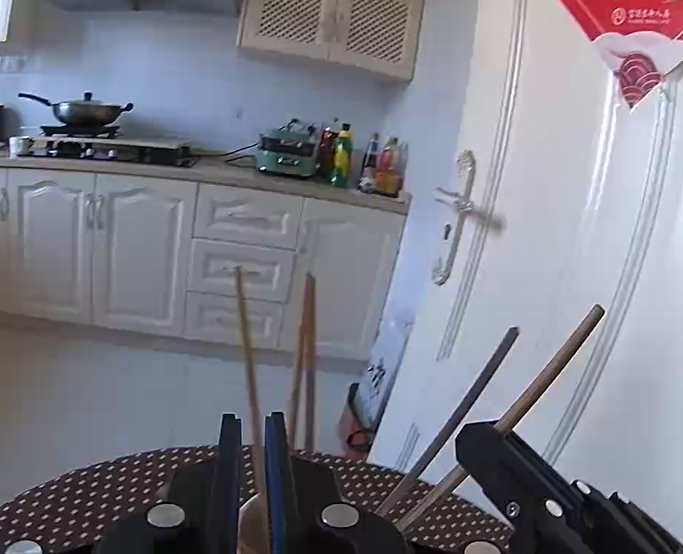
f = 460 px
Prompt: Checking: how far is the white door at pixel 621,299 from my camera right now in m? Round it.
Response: Approximately 0.47 m

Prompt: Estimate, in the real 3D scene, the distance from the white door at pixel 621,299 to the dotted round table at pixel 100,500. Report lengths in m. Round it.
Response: Approximately 0.57 m

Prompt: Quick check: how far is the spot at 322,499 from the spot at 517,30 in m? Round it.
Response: Approximately 0.78 m

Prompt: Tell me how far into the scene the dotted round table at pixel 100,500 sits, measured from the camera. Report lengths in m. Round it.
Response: Approximately 0.31 m

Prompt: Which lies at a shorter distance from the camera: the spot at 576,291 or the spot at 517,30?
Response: The spot at 576,291

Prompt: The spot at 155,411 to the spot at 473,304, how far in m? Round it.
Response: Approximately 1.14 m

